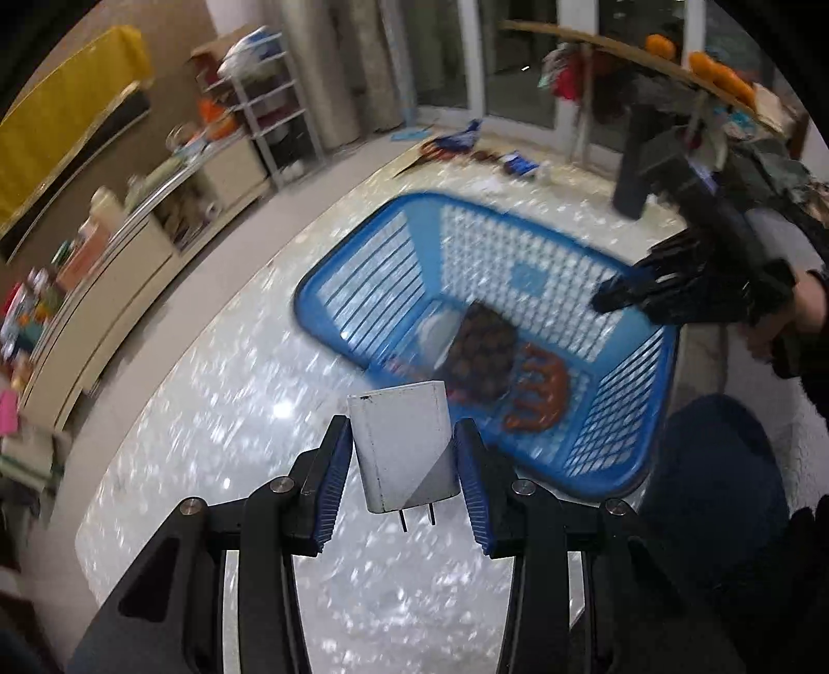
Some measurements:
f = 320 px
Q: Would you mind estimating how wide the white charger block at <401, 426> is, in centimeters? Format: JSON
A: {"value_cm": 3.2}
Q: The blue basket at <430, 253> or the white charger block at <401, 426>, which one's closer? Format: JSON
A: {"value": "white charger block"}
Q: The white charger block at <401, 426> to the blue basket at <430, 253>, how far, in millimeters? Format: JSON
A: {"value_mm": 267}
